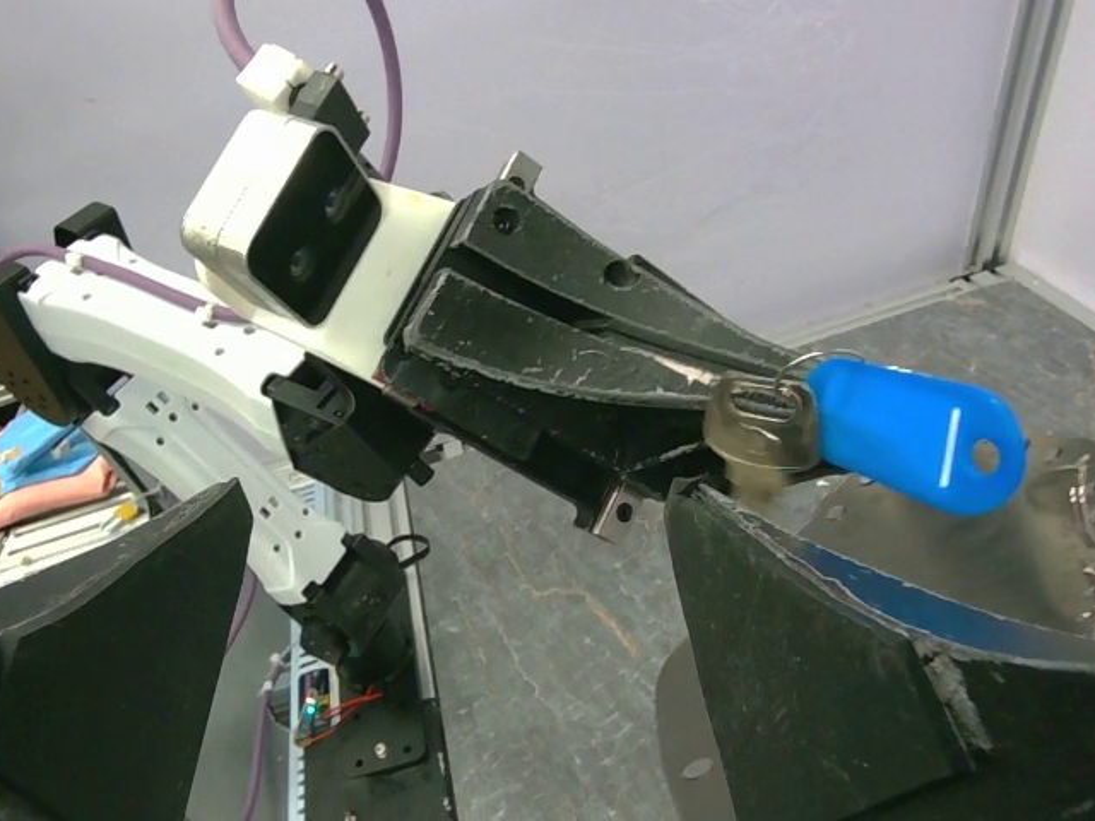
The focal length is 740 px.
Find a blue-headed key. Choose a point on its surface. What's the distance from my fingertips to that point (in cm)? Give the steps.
Where the fingertips would meet: at (455, 496), depth ≈ 15.0 cm
Blue-headed key: at (907, 423), depth ≈ 13.1 cm
Forward = object depth − fingertip depth = 13.1 − 15.0 = -1.9 cm
Right of the fingertips ≈ 8.1 cm
Down from the fingertips ≈ -1.5 cm
Total distance = √(forward² + right² + down²) = √((-1.9)² + 8.1² + (-1.5)²) = 8.5 cm
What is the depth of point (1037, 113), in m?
0.734
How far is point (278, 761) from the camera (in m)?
0.607
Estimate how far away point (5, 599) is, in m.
0.087
